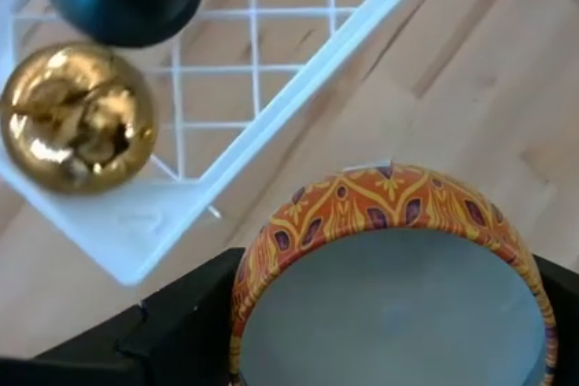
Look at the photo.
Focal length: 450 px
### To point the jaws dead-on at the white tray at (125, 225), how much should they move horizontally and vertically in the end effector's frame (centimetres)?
Left: 10.5 cm / down: 2.6 cm.

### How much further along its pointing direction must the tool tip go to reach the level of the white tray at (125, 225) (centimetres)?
8.2 cm.

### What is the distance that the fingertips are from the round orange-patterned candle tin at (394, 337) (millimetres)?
23 mm.

